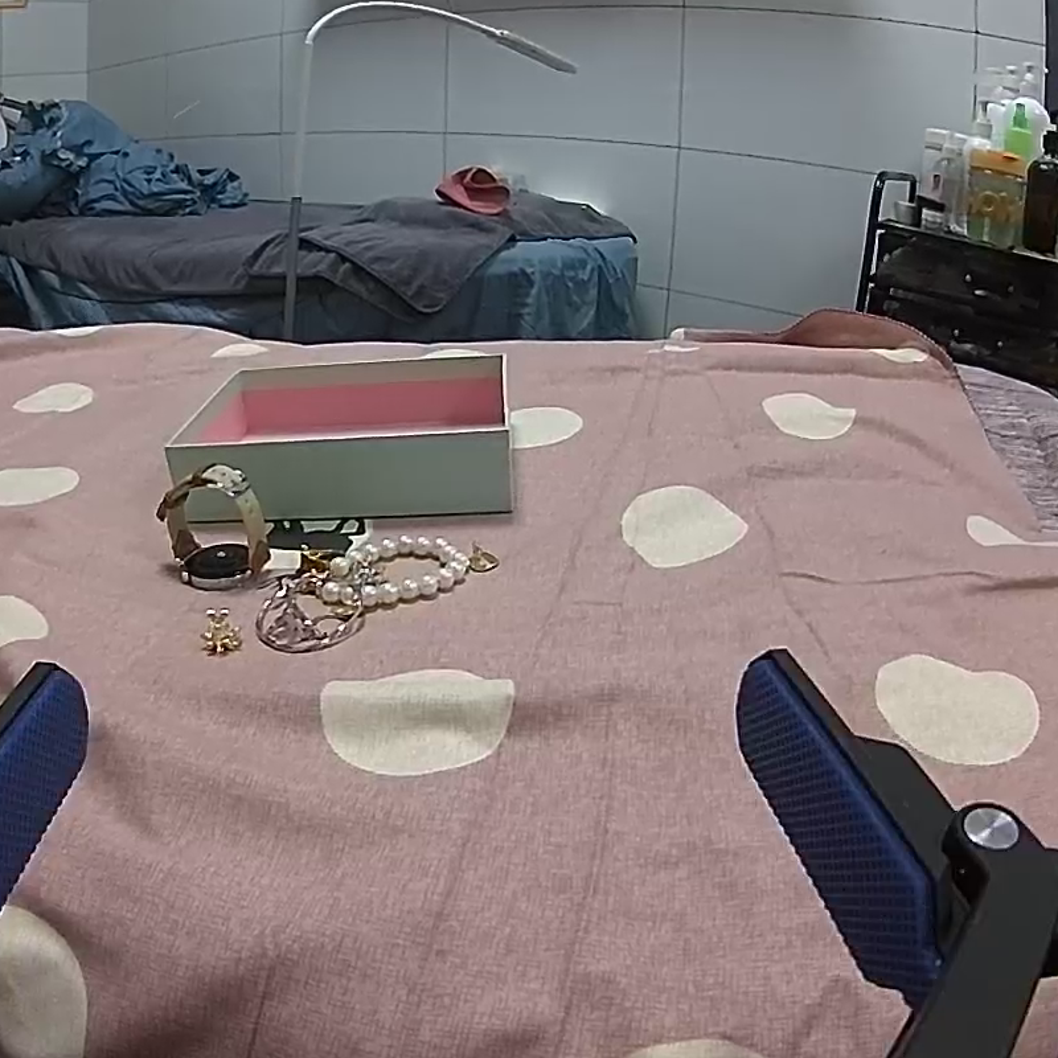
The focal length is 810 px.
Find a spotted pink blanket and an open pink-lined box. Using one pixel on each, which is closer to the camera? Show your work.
Spotted pink blanket: at (681, 810), depth ≈ 22.2 cm
Open pink-lined box: at (344, 441), depth ≈ 43.7 cm
Depths: 22.2 < 43.7
Answer: spotted pink blanket
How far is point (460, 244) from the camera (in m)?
1.151
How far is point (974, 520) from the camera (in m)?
0.377
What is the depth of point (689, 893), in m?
0.193
